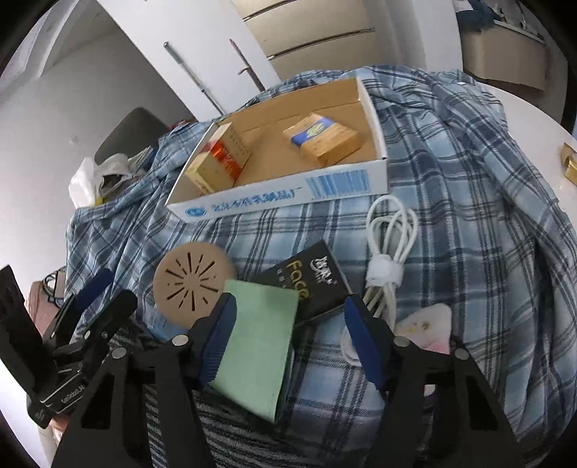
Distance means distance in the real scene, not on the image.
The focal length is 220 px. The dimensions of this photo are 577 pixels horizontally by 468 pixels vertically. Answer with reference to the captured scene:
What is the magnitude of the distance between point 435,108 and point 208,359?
0.30 m

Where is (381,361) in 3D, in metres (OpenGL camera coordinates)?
(0.033, -0.043, -0.065)

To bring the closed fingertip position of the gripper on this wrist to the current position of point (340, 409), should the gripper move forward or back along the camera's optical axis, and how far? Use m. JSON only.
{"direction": "back", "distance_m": 0.021}

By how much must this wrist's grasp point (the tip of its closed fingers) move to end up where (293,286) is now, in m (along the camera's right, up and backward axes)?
(0.003, 0.006, -0.015)

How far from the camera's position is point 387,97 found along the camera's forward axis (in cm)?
22.3

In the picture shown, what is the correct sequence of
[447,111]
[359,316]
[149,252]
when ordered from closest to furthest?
[359,316] → [447,111] → [149,252]

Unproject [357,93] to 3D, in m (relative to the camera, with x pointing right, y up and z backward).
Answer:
(0.096, 0.201, -0.243)

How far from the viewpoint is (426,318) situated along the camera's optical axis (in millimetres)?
97

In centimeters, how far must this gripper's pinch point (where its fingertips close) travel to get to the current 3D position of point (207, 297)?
8.0

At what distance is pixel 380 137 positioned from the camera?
0.15 meters

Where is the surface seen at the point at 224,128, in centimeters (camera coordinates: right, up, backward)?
(-7.8, 14.0, -24.3)

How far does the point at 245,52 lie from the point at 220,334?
1.62 meters

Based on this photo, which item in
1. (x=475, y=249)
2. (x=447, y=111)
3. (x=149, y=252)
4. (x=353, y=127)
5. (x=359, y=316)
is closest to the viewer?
(x=359, y=316)

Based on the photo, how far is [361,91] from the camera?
0.21m

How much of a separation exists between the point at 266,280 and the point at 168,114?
341.0cm

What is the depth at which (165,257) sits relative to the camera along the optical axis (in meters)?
0.19

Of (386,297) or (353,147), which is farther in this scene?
(353,147)

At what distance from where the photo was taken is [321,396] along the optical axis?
118 mm

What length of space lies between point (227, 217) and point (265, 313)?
0.14 metres

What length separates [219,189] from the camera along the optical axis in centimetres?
24.3

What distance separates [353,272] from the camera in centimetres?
15.3

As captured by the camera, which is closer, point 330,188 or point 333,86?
point 330,188

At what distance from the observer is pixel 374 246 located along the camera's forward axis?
0.477 feet

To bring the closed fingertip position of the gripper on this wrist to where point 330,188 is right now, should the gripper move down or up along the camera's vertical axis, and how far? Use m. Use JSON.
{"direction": "up", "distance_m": 0.079}

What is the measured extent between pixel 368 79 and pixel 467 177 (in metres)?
0.20

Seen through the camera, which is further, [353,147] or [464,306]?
[353,147]

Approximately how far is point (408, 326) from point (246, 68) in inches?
53.62
